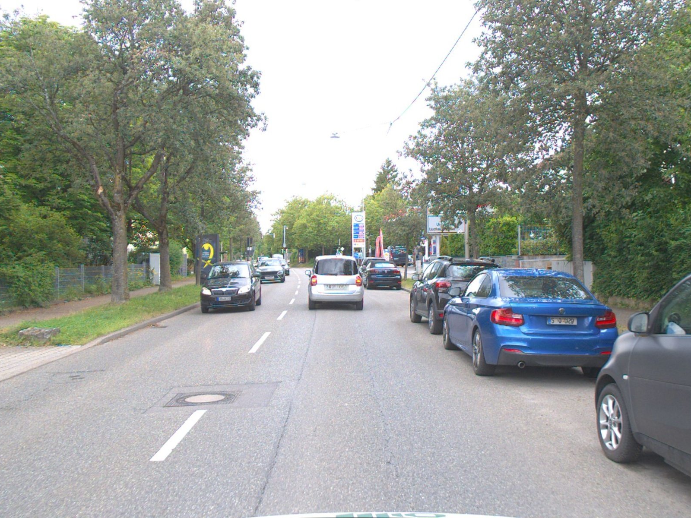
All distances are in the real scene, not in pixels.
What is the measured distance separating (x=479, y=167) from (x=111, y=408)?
673 inches

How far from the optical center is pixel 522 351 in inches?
338

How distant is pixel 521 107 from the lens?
13087 mm

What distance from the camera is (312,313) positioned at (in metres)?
19.3

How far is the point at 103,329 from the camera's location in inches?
588

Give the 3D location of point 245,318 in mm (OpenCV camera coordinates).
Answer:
(-2656, 1506, 18606)

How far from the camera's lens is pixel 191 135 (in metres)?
21.3

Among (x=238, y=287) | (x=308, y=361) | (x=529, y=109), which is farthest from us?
(x=238, y=287)

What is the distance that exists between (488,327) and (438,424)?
112 inches

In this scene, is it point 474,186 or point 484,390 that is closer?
point 484,390

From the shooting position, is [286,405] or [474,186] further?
[474,186]

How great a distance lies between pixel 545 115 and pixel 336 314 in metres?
7.57

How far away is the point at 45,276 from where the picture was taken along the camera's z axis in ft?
74.1

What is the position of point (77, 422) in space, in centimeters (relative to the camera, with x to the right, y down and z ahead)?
(-269, 156, 703)

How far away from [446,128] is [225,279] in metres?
9.31

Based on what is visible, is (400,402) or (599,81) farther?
(599,81)

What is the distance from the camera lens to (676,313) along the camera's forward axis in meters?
4.97

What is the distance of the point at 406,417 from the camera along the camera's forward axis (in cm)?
685

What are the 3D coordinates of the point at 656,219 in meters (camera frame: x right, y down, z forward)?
(7.60, -0.93, 16.97)

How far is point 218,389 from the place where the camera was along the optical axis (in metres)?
8.55

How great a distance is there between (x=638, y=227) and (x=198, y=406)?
14025 mm

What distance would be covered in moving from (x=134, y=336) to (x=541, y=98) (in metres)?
9.81

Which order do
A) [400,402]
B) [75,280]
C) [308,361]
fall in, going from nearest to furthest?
[400,402] → [308,361] → [75,280]
